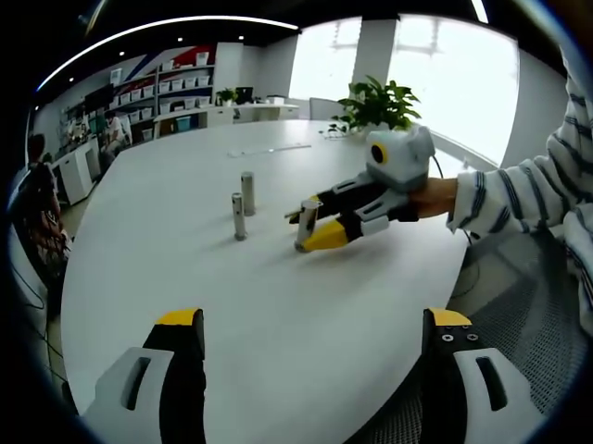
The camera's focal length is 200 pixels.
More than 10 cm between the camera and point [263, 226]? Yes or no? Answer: yes
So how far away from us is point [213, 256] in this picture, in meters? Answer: 0.216 m
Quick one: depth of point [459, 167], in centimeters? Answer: 102.0 cm
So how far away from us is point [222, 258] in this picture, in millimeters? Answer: 216 mm
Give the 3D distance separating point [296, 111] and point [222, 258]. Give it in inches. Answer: 136.4 in
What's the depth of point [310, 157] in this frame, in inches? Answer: 21.4 in
